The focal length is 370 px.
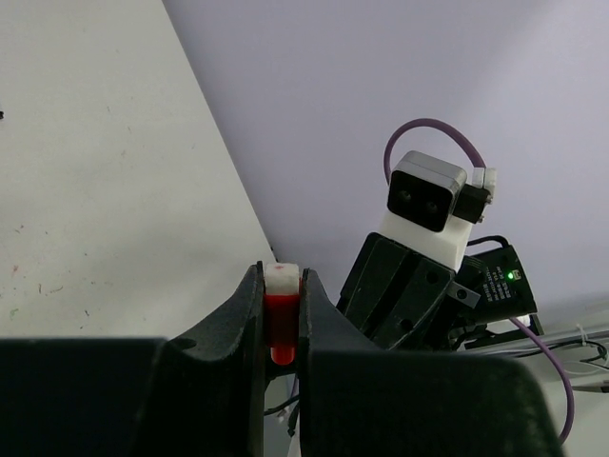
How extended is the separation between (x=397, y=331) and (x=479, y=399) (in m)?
0.19

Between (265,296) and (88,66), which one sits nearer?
(265,296)

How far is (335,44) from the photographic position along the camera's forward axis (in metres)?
0.73

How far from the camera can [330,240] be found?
85.5 centimetres

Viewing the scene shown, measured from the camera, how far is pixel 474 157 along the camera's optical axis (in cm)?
26.3

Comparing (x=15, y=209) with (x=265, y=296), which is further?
(x=15, y=209)

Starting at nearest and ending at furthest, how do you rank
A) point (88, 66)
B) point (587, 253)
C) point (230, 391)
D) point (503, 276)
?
point (230, 391) < point (503, 276) < point (88, 66) < point (587, 253)

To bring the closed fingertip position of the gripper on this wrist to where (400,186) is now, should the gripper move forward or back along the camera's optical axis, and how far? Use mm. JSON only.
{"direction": "forward", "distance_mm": 88}

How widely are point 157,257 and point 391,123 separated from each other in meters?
0.52

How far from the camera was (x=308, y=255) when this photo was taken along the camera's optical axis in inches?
34.59

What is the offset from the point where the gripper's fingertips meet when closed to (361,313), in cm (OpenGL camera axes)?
(4.1, -3.2, -7.4)

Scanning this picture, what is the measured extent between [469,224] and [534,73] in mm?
591

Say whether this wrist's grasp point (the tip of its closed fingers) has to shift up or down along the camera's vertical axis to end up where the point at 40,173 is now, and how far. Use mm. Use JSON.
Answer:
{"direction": "up", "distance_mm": 77}

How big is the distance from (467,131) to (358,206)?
261 millimetres

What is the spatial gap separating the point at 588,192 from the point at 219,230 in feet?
2.27

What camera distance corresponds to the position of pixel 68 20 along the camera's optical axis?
485 millimetres

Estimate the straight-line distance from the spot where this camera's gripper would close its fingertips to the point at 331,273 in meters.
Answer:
0.74

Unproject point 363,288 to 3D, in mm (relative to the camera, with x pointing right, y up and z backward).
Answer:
(38, -35, -230)

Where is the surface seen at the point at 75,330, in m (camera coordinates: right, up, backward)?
(-0.225, -0.098, -0.364)

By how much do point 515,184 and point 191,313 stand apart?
642 mm

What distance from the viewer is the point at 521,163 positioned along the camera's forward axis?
0.71 meters

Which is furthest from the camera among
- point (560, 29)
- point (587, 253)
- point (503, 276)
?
point (587, 253)

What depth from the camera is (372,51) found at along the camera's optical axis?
2.362ft

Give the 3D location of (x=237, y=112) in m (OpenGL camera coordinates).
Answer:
(-0.145, 0.261, -0.821)

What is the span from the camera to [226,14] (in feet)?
2.52

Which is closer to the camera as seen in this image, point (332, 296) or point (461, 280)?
point (461, 280)

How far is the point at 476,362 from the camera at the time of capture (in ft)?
0.11
